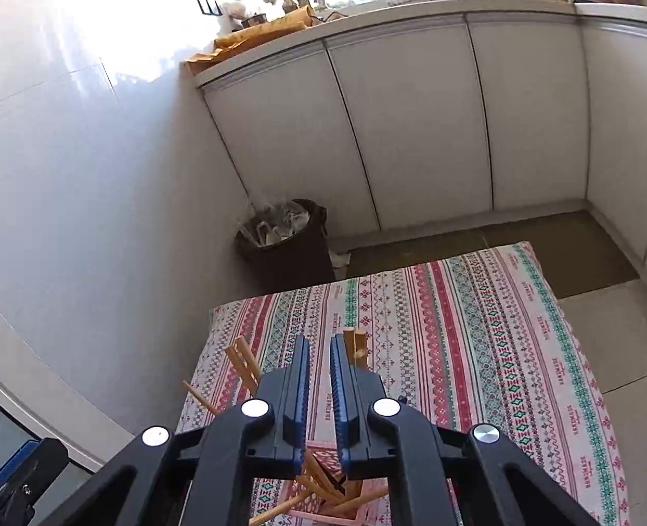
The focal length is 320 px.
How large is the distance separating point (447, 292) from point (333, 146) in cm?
60.3

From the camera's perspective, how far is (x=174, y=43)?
0.71m

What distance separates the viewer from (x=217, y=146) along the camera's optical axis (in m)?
0.91

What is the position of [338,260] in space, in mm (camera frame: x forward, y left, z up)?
(1136, -52, 7)

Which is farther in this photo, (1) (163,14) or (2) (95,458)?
(1) (163,14)

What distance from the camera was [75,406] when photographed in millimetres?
264

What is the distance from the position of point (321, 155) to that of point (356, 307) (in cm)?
57.9

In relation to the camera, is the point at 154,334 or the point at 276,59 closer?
the point at 154,334

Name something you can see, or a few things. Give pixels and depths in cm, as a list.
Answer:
- dark trash bin (287, 242): 81.3 cm
- basket (339, 510): 23.0 cm

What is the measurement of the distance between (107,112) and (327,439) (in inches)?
27.70

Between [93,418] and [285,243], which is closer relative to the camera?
[93,418]

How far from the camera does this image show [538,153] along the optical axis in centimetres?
81.4

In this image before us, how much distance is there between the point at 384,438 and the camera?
0.227ft

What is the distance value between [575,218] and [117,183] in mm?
1390

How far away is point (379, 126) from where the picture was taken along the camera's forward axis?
85.2cm

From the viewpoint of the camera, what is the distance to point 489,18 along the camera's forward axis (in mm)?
592

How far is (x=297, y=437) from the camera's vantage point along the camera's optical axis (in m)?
0.07

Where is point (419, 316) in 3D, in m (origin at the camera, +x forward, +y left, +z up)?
(0.465, -0.145, -0.079)
